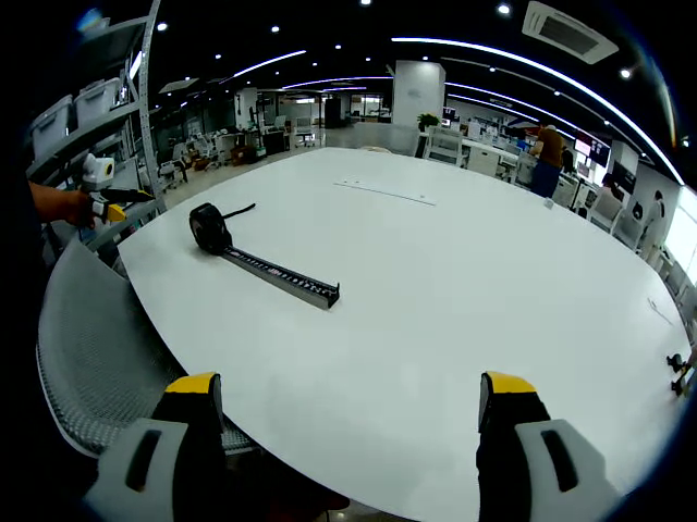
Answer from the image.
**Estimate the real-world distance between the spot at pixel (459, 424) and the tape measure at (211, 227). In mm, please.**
approx. 443 millimeters

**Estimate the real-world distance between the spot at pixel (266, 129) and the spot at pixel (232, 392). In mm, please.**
approx. 5611 millimeters

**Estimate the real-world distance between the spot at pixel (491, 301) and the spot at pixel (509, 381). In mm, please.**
approx. 273 millimeters

